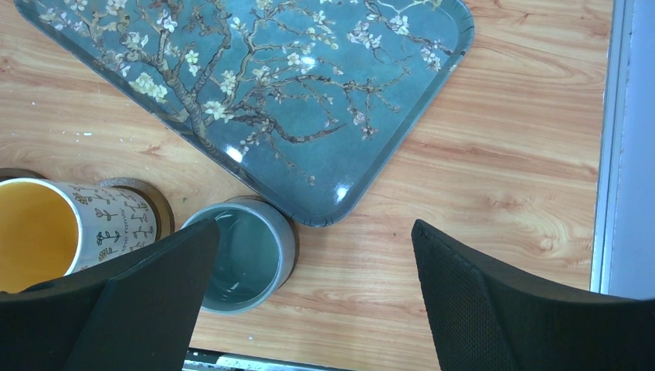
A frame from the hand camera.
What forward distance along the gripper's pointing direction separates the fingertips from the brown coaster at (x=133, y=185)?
Around 14.8 centimetres
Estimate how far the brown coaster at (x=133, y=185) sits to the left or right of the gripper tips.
20.3 centimetres left
